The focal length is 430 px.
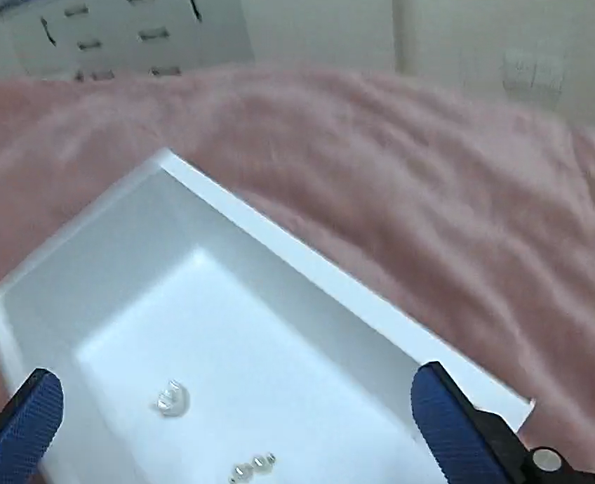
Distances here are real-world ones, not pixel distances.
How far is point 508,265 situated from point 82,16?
5.957 feet

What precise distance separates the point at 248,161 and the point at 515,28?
0.901 meters

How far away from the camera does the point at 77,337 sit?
0.322m

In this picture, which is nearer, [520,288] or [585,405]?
[585,405]

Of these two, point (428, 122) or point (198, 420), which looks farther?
point (428, 122)

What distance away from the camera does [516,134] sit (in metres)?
0.394

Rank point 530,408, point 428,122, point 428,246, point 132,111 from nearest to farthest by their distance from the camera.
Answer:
1. point 530,408
2. point 428,246
3. point 428,122
4. point 132,111

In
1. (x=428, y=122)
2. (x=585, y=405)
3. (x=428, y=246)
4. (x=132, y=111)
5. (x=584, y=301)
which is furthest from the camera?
(x=132, y=111)

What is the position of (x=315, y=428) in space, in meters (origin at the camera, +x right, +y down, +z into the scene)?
(0.014, 0.119, 0.259)

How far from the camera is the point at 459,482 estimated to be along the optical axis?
0.082m

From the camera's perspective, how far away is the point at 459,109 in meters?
0.433

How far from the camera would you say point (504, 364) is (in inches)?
9.75

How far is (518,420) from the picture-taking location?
5.82 inches

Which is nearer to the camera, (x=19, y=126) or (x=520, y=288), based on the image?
(x=520, y=288)

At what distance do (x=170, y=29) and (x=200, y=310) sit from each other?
1.435 m

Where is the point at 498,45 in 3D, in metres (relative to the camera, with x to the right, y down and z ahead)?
(0.536, -0.498, 0.949)

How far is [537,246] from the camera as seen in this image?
0.292 m

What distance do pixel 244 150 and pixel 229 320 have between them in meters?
0.185

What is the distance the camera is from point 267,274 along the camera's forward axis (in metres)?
0.266

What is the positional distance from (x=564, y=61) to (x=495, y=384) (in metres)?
1.110

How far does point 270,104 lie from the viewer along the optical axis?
1.557ft

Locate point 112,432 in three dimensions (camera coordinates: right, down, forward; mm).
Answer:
(-129, 138, 267)

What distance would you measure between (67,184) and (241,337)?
1.020ft
